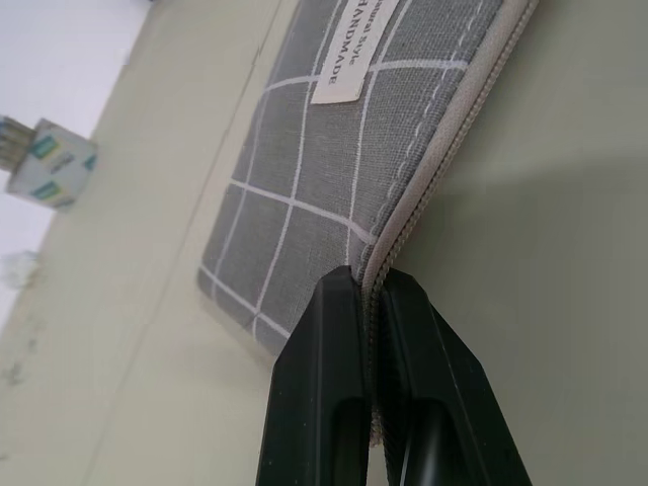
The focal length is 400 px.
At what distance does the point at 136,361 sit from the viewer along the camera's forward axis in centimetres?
24.2

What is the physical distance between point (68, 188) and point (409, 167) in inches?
22.63

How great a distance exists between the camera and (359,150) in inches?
4.11

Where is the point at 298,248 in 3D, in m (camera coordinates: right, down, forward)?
(-0.008, 0.002, 0.124)

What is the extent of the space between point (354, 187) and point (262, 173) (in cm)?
6.1

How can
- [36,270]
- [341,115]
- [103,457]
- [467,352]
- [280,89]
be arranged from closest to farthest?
[467,352]
[341,115]
[280,89]
[103,457]
[36,270]

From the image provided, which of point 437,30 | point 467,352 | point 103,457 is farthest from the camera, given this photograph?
point 103,457

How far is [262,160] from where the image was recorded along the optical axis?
0.512ft

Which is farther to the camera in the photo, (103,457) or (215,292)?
(103,457)

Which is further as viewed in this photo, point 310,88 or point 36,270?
point 36,270

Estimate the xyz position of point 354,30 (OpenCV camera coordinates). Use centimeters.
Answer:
(0.9, -6.4, 12.0)

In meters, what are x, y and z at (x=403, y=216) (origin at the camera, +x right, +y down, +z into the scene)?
(0.017, -0.006, 0.084)

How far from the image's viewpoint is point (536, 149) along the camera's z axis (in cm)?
9.9

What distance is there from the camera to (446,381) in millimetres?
62

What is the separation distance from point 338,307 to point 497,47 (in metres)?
0.06

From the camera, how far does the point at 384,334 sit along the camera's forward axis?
0.07 metres

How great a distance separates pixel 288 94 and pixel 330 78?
0.03 m

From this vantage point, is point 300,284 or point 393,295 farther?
point 300,284

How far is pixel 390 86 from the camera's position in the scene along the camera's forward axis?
0.321 ft

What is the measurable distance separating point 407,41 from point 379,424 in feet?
0.29

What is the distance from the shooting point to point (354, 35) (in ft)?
0.39

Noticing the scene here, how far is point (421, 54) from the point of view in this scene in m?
0.09

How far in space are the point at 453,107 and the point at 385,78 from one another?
2.5 cm
